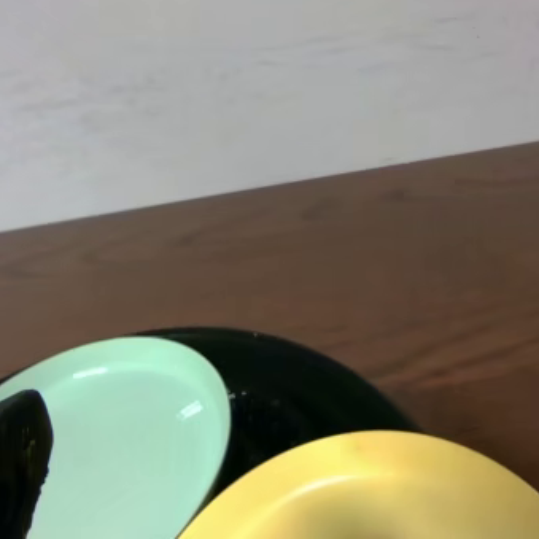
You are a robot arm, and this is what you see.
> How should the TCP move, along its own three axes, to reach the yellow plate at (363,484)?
1.2 inches to the right / 5.2 inches down / 4.1 inches forward
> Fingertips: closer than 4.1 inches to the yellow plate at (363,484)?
No
